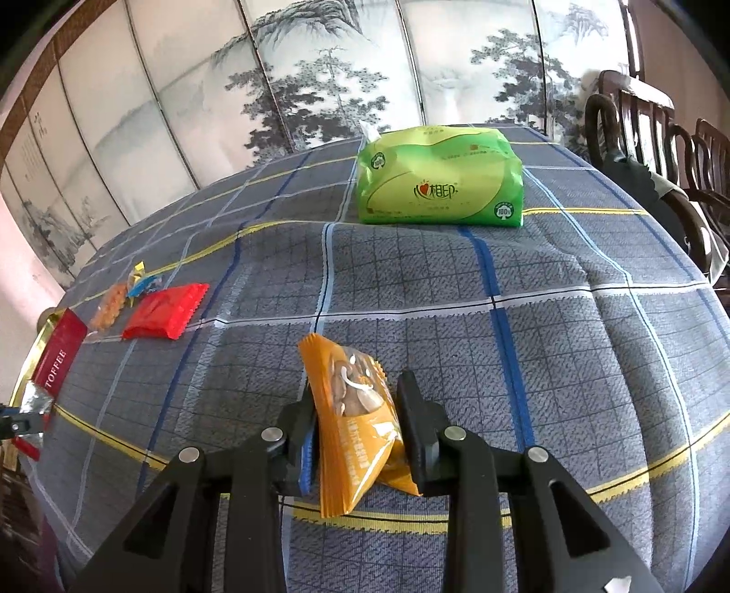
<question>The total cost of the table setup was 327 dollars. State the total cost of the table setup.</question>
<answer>The table setup cost 327 dollars in total.</answer>
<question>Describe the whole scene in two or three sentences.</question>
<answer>A black gripper holds a small orange packet above a table covered with a grey checked cloth. A green soft pack, a red packet and a few other small wrapped items lie on the table. Behind it are a panelled screen painted with trees and some wooden chairs.</answer>
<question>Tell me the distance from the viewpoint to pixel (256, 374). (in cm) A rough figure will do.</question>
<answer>~13cm.</answer>
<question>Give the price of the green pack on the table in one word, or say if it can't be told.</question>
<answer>Unknown</answer>
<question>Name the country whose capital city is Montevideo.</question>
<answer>It is Uruguay</answer>
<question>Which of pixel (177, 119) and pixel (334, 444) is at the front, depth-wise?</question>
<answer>Pixel (334, 444).</answer>
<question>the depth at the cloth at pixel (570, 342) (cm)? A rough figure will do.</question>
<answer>~10cm.</answer>
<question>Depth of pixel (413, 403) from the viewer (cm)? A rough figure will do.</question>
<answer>~9cm.</answer>
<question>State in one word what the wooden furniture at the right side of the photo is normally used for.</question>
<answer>Sitting</answer>
